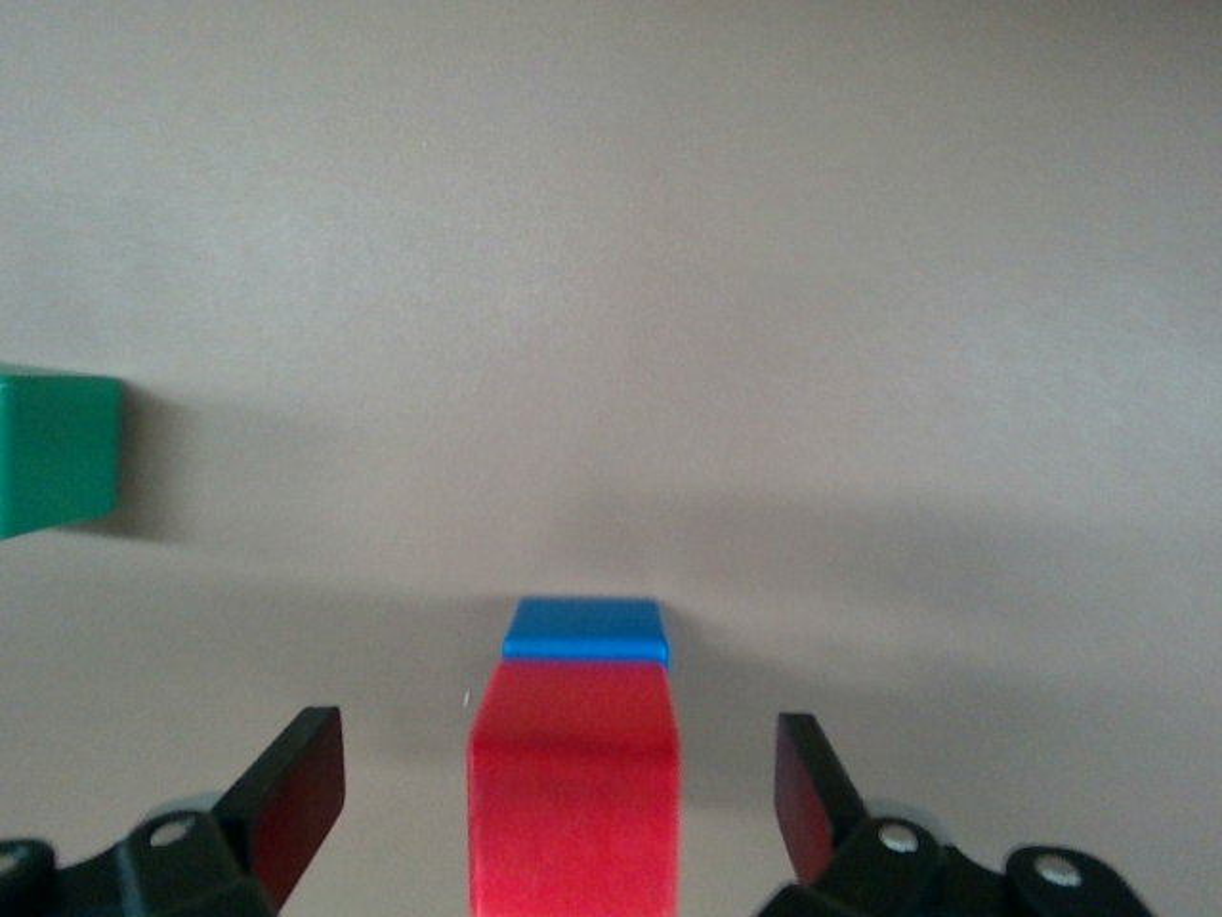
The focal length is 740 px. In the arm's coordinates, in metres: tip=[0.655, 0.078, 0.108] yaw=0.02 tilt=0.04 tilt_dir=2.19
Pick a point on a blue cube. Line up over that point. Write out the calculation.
Blue cube: pixel (587, 631)
Going straight down, the gripper lands at: (582, 646)
Error right in the picture ≈ 0.000 m
Error up in the picture ≈ 0.001 m
Picture right, in the arm's axes = (cos(yaw), sin(yaw)) = (cos(0.02), sin(0.02)) = (1.000, 0.020)
Picture up, in the arm's axes = (-sin(yaw), cos(yaw)) = (-0.020, 1.000)
Move = error right · picture right + error up · picture up = 0.000 · (1.000, 0.020) + 0.001 · (-0.020, 1.000) = (0.000, 0.001) m
New position = tip + move = (0.655, 0.078) + (0.000, 0.001) = (0.655, 0.079) m
Distance to move = √(0.000² + 0.001²) = 0.001 m
Lined up to begin with (within 0.02 m)? 0.001 < 0.02, so yes
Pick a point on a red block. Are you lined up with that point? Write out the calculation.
Red block: pixel (575, 805)
Going straight down, the gripper lands at: (582, 646)
Error right in the picture ≈ 0.001 m
Error up in the picture ≈ -0.019 m
Picture right, in the arm's axes = (cos(yaw), sin(yaw)) = (cos(0.02), sin(0.02)) = (1.000, 0.020)
Picture up, in the arm's axes = (-sin(yaw), cos(yaw)) = (-0.020, 1.000)
Move = error right · picture right + error up · picture up = 0.001 · (1.000, 0.020) + (-0.019) · (-0.020, 1.000) = (0.001, -0.019) m
New position = tip + move = (0.655, 0.078) + (0.001, -0.019) = (0.656, 0.059) m
Distance to move = √(0.001² + (-0.019)²) = 0.019 m
Lined up (within 0.02 m)? 0.019 < 0.02, so yes
